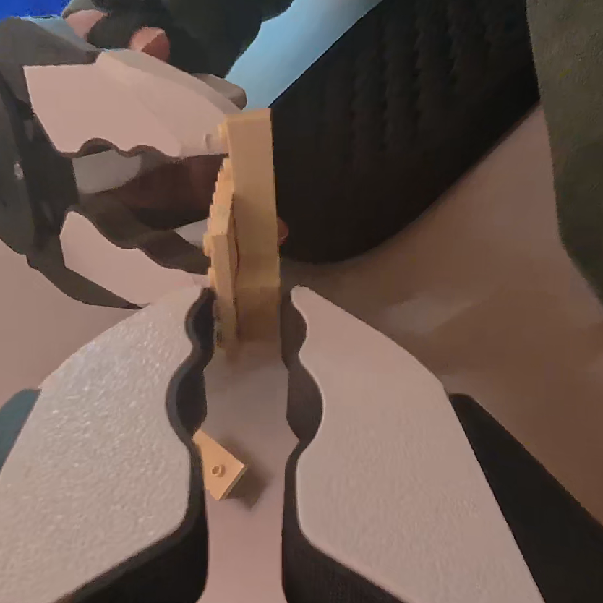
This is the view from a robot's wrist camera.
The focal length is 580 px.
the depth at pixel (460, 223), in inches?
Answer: 10.0 in from the camera.
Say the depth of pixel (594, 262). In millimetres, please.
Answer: Close to 198 mm.
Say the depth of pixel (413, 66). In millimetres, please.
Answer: The camera is 298 mm from pixel (413, 66).
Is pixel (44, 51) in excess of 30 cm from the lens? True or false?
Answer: False
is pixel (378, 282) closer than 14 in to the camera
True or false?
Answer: True
